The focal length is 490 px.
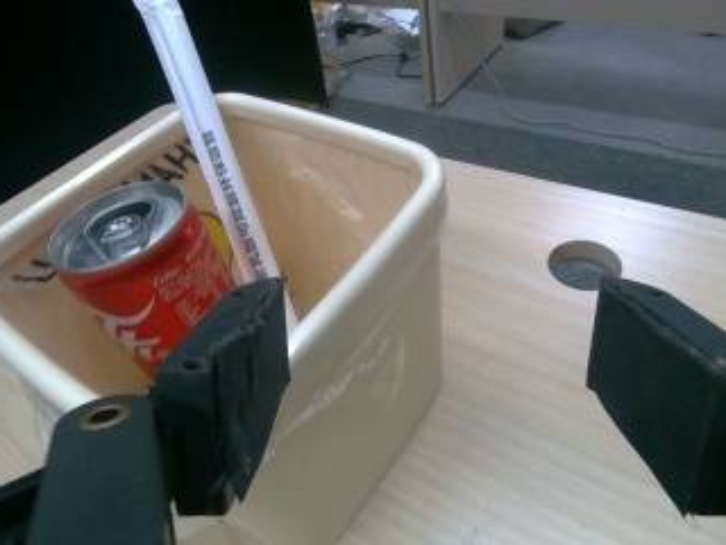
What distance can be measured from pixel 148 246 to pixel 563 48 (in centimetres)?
212.1

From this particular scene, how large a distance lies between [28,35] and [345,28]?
160.3 cm

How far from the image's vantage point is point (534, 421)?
0.269 m

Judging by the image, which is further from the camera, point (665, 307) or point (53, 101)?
point (53, 101)

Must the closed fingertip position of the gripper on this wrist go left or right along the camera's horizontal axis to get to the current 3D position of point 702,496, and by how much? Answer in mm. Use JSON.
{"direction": "right", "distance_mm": 32}

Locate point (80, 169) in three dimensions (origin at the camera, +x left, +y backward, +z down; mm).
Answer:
(306, -553, -112)

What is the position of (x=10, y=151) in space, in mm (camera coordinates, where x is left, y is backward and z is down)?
(688, -1003, -238)

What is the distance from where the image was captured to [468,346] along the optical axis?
0.310m

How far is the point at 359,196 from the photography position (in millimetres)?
251

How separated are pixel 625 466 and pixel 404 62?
6.647ft

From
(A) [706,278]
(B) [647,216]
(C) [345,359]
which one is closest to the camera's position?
(C) [345,359]

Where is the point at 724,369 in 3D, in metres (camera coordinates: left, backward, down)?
(-0.048, -0.061, 0.013)

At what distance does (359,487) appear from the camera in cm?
24.0

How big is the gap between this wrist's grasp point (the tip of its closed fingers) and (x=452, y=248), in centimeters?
26.7

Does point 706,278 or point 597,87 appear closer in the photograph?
point 706,278

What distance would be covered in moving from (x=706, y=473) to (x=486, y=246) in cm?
31.0

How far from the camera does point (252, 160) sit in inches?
11.05

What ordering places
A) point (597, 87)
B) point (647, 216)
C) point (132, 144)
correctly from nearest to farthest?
1. point (132, 144)
2. point (647, 216)
3. point (597, 87)

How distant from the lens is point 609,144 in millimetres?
1454

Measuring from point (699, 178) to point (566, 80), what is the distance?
65.6cm

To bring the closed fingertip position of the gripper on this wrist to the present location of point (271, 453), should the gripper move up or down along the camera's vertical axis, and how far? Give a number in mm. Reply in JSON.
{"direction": "down", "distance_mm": 51}

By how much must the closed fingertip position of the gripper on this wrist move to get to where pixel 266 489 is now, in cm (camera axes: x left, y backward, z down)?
(5.0, -6.5, 7.0)

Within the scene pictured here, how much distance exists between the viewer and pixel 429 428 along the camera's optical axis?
10.92 inches

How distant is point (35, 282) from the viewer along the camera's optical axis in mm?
228

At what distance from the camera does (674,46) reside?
70.48 inches

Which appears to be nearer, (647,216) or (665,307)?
(665,307)
